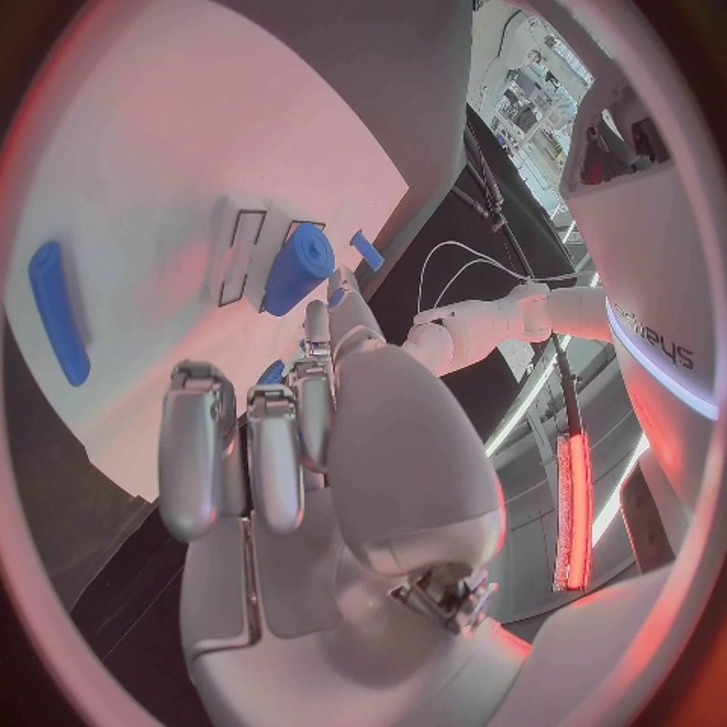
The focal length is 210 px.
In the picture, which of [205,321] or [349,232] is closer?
[205,321]

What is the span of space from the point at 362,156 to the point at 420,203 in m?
0.334

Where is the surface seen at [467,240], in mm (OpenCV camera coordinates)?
(395, -353, 617)

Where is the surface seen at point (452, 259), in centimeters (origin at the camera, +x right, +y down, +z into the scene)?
(34.7, -30.1, 66.0)

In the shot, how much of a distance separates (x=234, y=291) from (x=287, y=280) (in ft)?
0.116

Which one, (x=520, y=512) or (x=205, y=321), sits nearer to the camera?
(x=205, y=321)

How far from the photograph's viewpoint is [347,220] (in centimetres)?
19.7

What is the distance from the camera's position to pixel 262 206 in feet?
0.305

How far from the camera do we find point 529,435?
263.5 centimetres

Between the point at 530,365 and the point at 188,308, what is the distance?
148.3 cm

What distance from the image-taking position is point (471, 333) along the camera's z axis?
1.215ft

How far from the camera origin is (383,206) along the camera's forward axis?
0.250 metres

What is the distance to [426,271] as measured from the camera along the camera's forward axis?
0.697m

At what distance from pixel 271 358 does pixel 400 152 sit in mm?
279

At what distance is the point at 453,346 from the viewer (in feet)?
1.223

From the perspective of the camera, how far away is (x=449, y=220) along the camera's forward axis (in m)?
0.612

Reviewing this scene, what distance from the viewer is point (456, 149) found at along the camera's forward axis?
30.7 cm

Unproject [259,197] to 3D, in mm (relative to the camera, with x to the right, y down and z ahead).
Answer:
(-55, -76, 94)

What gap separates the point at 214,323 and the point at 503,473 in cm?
398.0

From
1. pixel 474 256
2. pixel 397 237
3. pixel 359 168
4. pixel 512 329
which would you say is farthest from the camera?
pixel 474 256

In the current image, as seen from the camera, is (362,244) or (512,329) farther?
(512,329)

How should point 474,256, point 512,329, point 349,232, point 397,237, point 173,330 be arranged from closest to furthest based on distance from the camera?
1. point 173,330
2. point 349,232
3. point 512,329
4. point 397,237
5. point 474,256

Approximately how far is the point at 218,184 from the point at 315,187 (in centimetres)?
7.6
